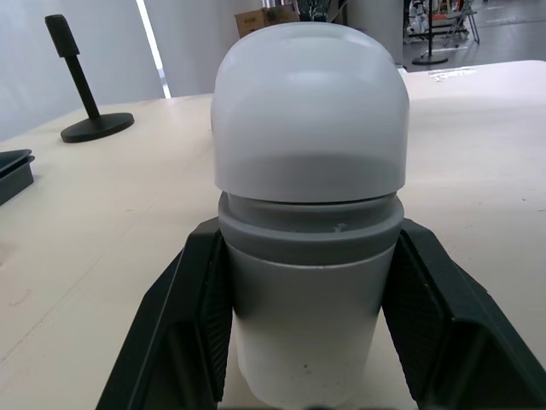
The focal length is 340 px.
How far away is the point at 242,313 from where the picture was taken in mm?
82

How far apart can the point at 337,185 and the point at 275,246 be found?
1.6cm

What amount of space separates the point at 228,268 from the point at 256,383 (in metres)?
0.04

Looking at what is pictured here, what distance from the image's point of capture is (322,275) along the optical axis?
0.214ft

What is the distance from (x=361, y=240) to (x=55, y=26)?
1.757ft

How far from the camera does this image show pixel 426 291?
0.205 ft

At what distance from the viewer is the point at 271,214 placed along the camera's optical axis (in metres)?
0.06

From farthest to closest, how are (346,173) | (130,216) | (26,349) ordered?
(130,216), (26,349), (346,173)

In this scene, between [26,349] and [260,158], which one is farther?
[26,349]

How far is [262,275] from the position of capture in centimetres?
6.9

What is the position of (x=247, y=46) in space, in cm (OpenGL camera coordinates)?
(-0.5, 3.2, -6.8)

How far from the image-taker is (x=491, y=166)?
23.0 cm

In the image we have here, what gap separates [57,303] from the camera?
18.5 centimetres

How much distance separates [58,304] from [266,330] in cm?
16.1

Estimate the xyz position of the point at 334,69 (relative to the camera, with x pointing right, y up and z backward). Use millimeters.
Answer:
(11, 25, -61)

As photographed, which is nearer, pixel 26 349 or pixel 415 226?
pixel 415 226

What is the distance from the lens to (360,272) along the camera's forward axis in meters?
0.07

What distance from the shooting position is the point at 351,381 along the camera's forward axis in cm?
9.0

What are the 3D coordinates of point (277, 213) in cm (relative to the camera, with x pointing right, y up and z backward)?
(0.1, -0.2, -6.3)

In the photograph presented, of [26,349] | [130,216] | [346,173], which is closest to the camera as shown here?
[346,173]

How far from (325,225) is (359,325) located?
0.103 feet

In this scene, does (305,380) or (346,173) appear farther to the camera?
(305,380)

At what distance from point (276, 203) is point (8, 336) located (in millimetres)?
187
